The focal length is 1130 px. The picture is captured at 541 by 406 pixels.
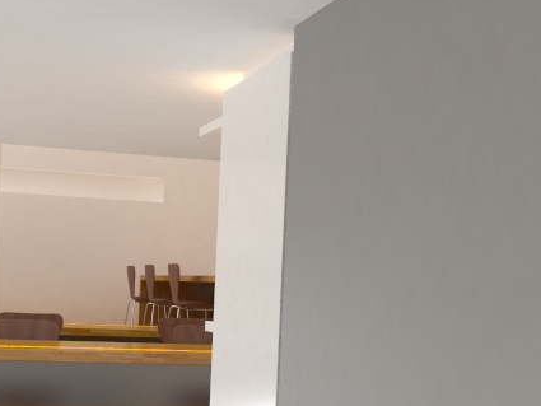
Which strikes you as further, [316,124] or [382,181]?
[316,124]

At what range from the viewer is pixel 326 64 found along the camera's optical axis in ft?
4.40

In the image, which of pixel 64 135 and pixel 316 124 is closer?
pixel 316 124

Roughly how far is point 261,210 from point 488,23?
0.66 metres

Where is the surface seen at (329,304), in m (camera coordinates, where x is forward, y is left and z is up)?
(1.28, -0.07, -0.12)

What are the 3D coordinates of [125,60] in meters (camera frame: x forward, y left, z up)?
(1.74, 0.22, 0.22)

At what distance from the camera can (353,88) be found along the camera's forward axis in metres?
1.25

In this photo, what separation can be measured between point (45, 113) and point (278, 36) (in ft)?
3.06

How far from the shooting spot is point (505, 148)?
0.91m

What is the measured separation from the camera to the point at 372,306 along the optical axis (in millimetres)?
1154

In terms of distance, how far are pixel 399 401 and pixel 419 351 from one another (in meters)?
0.07

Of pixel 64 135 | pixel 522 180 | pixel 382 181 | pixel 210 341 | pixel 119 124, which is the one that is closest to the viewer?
pixel 522 180

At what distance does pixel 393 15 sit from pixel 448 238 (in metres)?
0.27

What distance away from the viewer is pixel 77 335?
7113 millimetres

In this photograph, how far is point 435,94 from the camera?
1044 millimetres

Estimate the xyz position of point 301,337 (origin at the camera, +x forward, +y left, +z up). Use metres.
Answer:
(1.36, -0.04, -0.16)

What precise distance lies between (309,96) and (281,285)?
0.25 metres

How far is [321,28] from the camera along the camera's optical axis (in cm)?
137

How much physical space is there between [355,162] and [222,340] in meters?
0.59

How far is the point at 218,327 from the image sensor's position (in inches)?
69.1

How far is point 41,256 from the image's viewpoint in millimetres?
11436

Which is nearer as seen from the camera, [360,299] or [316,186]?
[360,299]

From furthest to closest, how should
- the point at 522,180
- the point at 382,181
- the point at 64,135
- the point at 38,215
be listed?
the point at 38,215 > the point at 64,135 > the point at 382,181 > the point at 522,180
